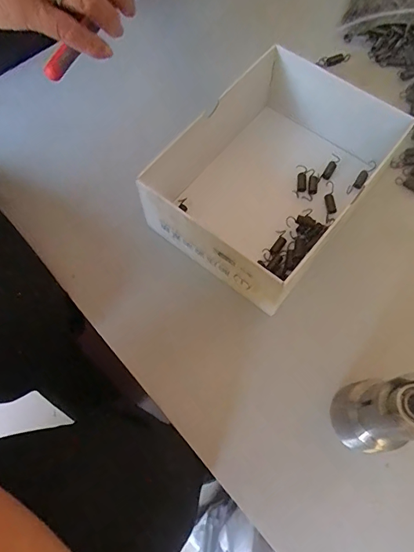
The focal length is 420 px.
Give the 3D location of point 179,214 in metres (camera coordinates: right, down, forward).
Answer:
(-0.021, -0.047, 0.320)

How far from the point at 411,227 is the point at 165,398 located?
0.819 feet

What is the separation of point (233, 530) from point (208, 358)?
364mm

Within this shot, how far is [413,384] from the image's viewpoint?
232 mm

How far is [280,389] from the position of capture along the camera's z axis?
1.069 feet

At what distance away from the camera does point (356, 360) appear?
12.84 inches

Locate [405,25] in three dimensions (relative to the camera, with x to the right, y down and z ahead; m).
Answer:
(0.195, -0.246, 0.417)

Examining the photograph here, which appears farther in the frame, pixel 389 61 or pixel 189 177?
pixel 389 61

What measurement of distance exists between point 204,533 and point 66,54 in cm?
62.9

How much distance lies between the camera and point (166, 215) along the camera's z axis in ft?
1.065

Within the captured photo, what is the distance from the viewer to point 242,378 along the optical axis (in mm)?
332

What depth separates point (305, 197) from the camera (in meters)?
0.374

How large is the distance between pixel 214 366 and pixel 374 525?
6.06 inches

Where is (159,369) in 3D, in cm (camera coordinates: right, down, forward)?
(-3.8, 7.4, 33.6)

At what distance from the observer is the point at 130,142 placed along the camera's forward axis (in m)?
0.455

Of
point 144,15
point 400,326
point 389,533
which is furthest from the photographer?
point 144,15

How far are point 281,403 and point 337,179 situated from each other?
19.9cm

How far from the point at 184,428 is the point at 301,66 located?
308mm

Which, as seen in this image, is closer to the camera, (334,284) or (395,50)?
(334,284)

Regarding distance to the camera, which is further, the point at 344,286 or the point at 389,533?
the point at 344,286

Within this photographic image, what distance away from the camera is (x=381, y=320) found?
330mm

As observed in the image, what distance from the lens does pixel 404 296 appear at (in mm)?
332

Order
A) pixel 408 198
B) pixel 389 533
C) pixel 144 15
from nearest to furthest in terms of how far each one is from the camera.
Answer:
pixel 389 533 < pixel 408 198 < pixel 144 15
